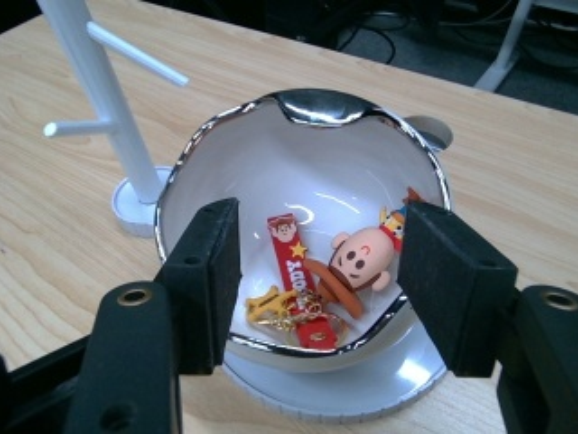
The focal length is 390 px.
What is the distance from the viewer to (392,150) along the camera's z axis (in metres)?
0.187

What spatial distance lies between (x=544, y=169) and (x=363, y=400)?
228mm

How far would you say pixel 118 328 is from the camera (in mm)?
61

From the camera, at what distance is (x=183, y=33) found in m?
0.475

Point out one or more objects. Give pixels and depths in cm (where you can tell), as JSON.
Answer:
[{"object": "peg stand", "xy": [100, 82], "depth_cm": 21.2}, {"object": "toy keychain", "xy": [304, 272]}, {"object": "shiny silver-rimmed white bowl", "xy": [304, 109], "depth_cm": 17.1}]

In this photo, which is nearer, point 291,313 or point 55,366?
point 55,366

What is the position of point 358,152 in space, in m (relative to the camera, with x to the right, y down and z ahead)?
(0.036, -0.033, 0.204)

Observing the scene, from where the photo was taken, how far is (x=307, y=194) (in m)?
0.236

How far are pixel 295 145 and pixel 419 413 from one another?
0.511 ft

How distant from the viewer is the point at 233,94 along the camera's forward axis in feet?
1.272

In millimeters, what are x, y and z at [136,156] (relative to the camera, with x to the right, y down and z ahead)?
(-99, -39, 254)

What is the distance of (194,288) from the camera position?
74 millimetres

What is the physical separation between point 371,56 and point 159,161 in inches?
57.39

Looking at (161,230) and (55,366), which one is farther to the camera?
(161,230)

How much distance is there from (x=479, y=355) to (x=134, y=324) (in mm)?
65

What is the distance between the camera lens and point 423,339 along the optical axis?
0.209 m

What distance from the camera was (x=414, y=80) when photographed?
381mm

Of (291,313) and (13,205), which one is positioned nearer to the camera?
(291,313)
